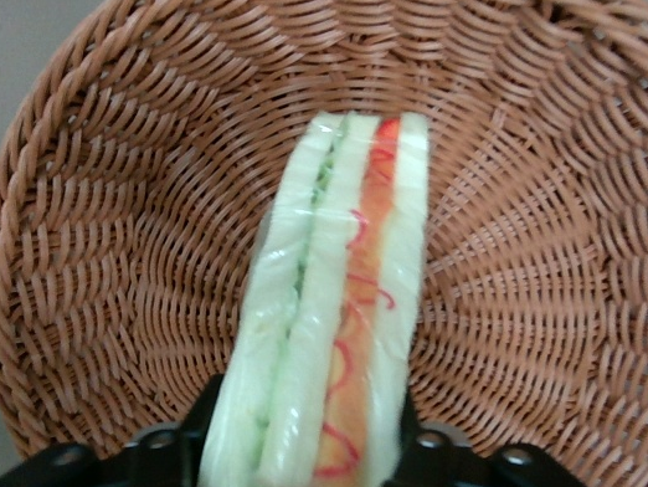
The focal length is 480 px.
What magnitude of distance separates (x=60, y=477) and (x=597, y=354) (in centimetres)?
20.8

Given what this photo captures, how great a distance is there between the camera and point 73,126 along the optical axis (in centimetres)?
18.1

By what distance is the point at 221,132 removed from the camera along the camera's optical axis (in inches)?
8.33

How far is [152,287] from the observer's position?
227 mm

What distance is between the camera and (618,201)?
7.42 inches

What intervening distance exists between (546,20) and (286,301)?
126mm

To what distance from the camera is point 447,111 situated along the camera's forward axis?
199 millimetres

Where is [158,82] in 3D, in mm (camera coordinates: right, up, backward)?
(-64, 62, -188)

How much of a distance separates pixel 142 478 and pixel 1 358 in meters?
0.127

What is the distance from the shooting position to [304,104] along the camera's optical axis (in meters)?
0.205

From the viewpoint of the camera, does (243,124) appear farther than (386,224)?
Yes

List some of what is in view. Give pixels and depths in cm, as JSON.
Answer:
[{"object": "basket", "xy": [569, 249], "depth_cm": 20.3}]

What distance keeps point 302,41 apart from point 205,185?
0.244 feet

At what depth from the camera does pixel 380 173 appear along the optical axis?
162 mm

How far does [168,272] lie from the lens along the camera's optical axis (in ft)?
0.736

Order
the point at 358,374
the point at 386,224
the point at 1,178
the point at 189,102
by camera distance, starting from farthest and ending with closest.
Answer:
the point at 189,102, the point at 1,178, the point at 386,224, the point at 358,374

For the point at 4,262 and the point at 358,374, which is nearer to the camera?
the point at 358,374

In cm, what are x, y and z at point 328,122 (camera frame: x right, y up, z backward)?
(0.2, 4.6, -18.4)
